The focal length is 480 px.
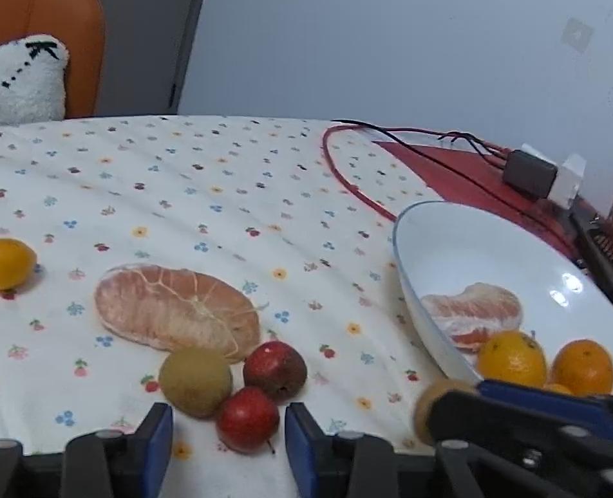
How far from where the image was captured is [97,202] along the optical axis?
256mm

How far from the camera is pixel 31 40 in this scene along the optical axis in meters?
0.563

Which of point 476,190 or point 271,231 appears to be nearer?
point 271,231

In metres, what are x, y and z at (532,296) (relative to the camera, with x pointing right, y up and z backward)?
(0.169, -0.031, -0.325)

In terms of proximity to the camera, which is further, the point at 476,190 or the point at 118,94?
the point at 118,94

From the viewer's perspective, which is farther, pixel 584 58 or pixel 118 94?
pixel 118 94

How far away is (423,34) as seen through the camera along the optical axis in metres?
0.973

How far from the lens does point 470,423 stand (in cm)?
12.9

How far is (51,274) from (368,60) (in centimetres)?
105.5

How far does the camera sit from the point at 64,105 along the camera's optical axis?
2.091 ft

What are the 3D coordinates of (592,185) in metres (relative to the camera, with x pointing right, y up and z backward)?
(0.517, 0.125, -0.745)

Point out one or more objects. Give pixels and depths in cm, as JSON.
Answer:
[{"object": "red fruit", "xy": [246, 419], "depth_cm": 15.9}]

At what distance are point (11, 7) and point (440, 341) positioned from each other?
0.734m

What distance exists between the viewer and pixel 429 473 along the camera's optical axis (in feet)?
0.310

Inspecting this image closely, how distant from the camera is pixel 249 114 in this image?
4.954 ft

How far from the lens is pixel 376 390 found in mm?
217

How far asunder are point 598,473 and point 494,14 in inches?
37.96

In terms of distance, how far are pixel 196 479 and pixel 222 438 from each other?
0.018m
